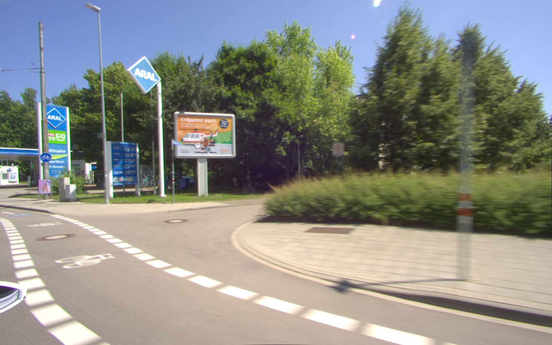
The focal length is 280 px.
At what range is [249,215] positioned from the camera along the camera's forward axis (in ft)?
37.6

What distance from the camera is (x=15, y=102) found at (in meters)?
67.7

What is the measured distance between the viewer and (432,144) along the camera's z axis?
10.3 m

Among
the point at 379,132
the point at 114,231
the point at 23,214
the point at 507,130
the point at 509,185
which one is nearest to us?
the point at 509,185

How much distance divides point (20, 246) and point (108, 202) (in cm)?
968

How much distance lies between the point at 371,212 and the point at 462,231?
2.12m

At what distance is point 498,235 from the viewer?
6.18 meters

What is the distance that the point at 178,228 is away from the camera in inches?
341

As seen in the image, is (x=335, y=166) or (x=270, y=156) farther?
(x=335, y=166)

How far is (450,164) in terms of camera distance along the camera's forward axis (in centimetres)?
1249

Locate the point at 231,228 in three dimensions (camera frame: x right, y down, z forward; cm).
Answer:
(-138, 152, 873)

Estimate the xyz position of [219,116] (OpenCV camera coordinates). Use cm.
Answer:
(-379, -395, 1893)

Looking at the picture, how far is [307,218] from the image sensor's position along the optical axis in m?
9.02

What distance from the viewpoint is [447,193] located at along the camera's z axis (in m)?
7.02

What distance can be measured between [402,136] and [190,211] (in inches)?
393

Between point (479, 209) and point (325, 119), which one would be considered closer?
point (479, 209)

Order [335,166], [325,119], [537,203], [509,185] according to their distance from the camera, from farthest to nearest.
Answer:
[335,166], [325,119], [509,185], [537,203]

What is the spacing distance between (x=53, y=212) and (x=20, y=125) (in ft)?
238

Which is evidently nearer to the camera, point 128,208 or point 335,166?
point 128,208

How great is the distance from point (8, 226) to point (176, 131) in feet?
33.8

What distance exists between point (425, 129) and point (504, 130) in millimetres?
9435

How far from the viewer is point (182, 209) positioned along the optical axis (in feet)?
45.0

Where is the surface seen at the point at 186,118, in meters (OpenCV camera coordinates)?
(-5.84, -3.71, 18.29)
